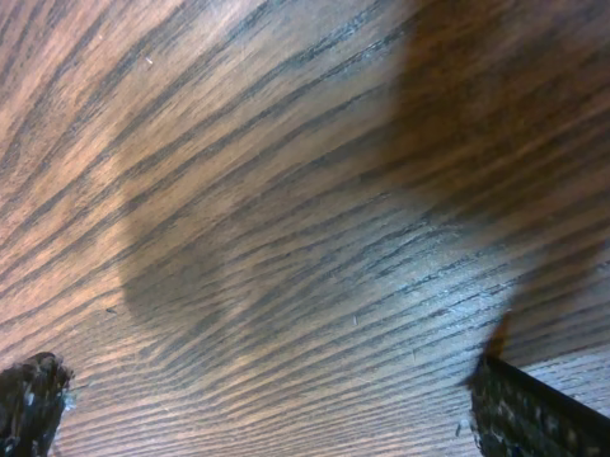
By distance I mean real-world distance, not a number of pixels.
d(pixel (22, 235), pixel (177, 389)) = 6.8 cm
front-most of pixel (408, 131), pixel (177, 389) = Pixel (408, 131)
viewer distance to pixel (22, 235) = 11.3 cm
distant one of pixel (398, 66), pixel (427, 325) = Pixel (427, 325)
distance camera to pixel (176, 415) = 14.4 cm
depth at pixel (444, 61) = 6.6 cm
